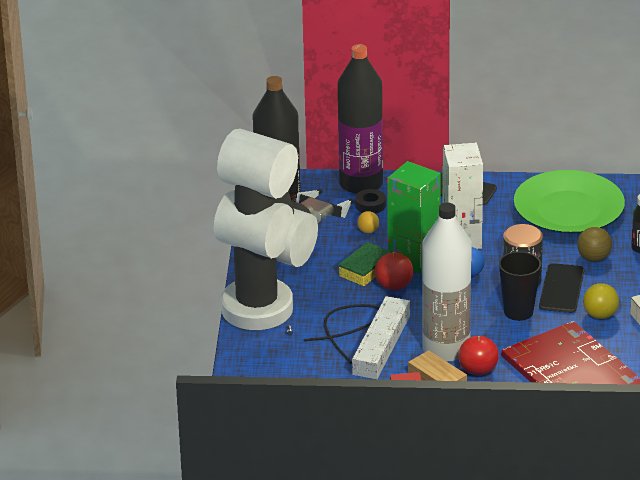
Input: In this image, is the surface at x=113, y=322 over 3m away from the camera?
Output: yep
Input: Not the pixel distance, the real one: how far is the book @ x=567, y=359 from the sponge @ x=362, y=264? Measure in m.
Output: 0.47m
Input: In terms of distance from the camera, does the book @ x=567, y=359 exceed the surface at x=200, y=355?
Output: nope
